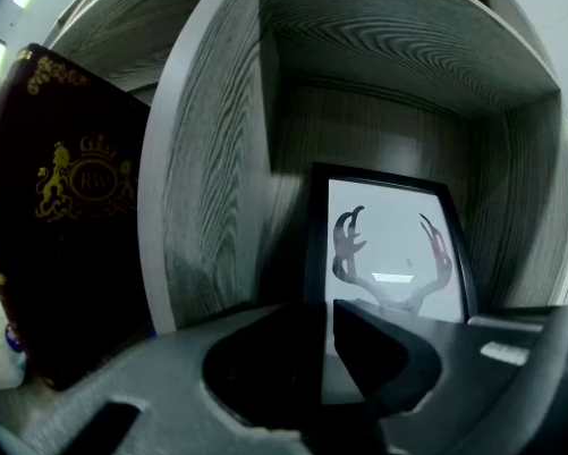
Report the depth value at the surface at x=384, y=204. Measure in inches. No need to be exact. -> around 5 inches
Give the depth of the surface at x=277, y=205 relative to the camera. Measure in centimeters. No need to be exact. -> around 17 centimeters
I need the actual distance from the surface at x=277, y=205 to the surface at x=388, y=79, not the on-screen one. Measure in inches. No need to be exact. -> around 6 inches
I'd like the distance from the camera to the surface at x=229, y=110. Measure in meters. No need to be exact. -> around 0.07 meters
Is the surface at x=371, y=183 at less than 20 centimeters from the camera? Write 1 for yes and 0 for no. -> 1
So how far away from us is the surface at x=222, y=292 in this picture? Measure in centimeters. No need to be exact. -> around 8 centimeters
